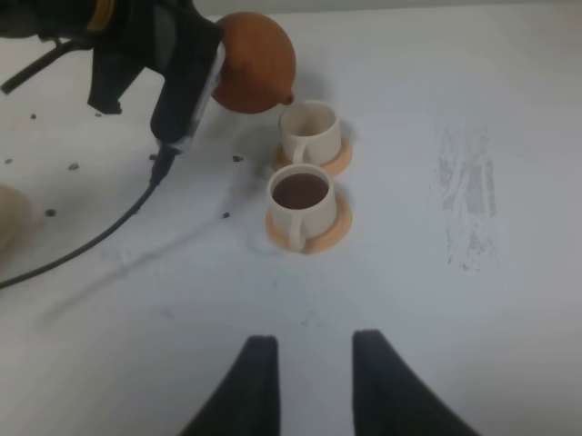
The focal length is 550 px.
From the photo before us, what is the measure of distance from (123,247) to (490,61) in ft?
1.38

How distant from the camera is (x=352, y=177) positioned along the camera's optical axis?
1.633 ft

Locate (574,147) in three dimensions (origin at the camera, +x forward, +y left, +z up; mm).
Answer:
(488, -252, 65)

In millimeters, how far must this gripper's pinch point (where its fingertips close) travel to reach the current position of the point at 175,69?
255

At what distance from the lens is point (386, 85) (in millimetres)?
582

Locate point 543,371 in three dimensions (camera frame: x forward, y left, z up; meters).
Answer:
(0.103, -0.047, -0.028)

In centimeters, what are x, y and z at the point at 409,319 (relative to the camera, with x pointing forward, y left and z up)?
(39.7, -8.7, -7.1)

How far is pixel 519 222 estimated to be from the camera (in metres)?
0.44

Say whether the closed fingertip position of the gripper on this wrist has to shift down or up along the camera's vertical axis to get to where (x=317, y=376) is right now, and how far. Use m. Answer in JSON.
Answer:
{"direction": "down", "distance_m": 0.076}

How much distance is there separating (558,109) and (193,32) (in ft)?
1.22

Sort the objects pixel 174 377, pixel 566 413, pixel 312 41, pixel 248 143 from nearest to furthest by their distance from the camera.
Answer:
pixel 566 413, pixel 174 377, pixel 248 143, pixel 312 41

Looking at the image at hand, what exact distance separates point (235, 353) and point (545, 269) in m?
0.24

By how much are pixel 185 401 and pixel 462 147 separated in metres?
0.33

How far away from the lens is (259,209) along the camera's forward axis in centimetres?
48.6

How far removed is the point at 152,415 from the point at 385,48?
18.21 inches

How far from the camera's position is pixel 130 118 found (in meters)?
0.60

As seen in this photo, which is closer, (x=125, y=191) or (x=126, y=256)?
(x=126, y=256)

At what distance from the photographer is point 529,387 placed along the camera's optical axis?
0.11 meters

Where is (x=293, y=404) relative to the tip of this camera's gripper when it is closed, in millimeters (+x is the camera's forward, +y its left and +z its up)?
(246, 2, -91)

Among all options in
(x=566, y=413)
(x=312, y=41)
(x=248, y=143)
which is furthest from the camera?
(x=312, y=41)

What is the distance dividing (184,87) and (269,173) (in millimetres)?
191

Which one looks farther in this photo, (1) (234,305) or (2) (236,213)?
(2) (236,213)

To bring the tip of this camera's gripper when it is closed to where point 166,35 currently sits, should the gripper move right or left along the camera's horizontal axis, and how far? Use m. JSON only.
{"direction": "left", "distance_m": 0.076}

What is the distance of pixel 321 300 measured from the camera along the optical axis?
416 mm

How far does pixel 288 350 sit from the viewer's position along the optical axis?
0.39 metres

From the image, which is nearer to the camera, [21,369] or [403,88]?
[21,369]

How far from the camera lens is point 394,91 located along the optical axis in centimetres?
57.4
